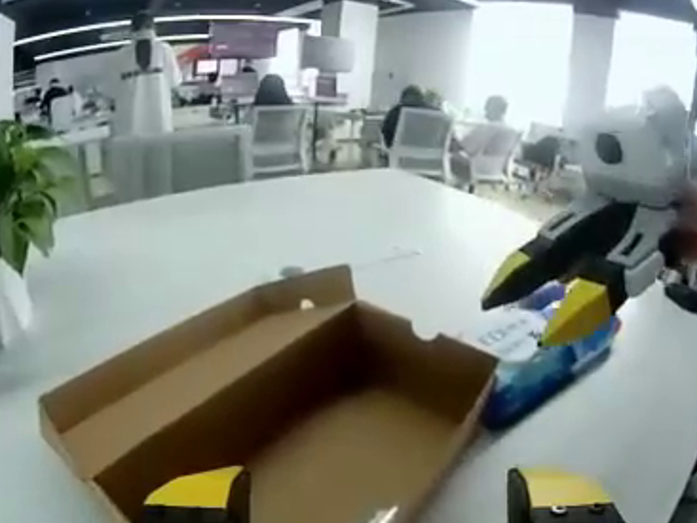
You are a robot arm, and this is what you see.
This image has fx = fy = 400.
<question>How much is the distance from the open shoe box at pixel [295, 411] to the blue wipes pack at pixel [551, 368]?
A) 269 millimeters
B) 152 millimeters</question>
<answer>A)</answer>
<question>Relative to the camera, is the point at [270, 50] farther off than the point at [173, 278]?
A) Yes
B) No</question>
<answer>A)</answer>
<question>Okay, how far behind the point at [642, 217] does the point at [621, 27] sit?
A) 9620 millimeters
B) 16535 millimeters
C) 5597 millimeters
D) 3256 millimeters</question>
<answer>D)</answer>
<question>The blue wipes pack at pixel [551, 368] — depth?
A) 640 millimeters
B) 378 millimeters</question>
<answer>B)</answer>
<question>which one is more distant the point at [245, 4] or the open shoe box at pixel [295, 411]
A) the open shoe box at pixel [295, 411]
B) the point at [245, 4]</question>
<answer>B)</answer>
